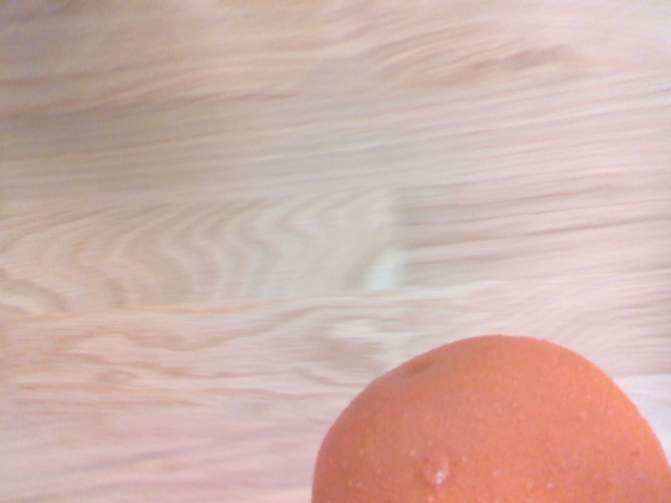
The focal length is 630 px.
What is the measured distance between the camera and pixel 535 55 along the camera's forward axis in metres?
0.324

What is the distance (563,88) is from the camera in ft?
1.063

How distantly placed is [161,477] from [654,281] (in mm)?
261

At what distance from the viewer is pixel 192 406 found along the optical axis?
0.316 meters

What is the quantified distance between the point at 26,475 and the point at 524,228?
275mm

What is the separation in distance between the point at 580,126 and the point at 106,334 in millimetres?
260

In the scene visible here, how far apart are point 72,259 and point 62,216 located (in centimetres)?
2.3

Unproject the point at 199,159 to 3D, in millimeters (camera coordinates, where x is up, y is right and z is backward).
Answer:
(44, -71, -328)

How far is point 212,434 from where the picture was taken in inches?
12.41

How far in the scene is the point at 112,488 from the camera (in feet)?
1.030

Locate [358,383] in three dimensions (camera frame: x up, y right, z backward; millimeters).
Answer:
(-68, 10, -315)

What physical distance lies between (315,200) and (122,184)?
0.099m

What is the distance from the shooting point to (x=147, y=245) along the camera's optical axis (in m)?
0.324

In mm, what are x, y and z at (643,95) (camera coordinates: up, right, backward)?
(75, 154, -323)

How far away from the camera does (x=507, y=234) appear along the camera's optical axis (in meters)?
0.321

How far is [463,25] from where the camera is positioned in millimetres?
325

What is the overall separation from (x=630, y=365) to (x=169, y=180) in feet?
0.813

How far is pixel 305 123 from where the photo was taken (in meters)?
0.325
